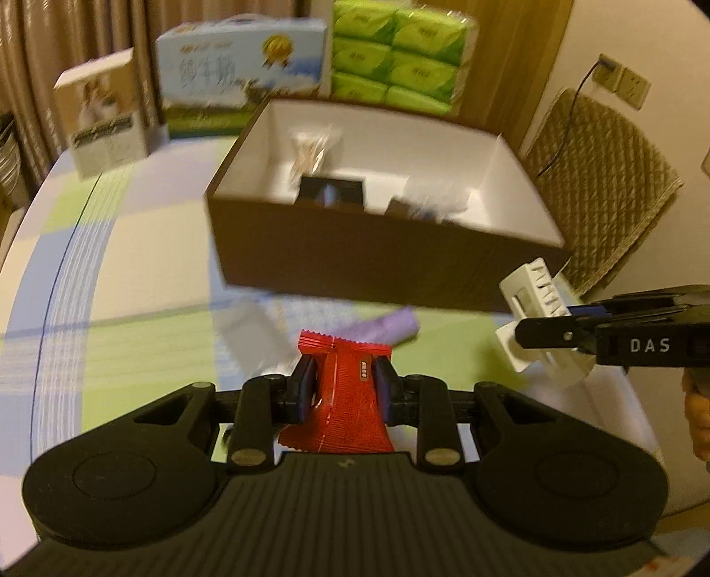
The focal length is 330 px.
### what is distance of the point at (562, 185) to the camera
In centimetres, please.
Looks like 72.9 cm.

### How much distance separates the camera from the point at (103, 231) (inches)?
Its depth is about 14.0 in.

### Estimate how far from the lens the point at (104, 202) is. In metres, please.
0.388 m, roughly.

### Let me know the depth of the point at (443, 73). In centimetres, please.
I'd estimate 48.2 cm.

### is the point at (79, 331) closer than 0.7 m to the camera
yes

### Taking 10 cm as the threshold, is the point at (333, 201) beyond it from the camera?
yes

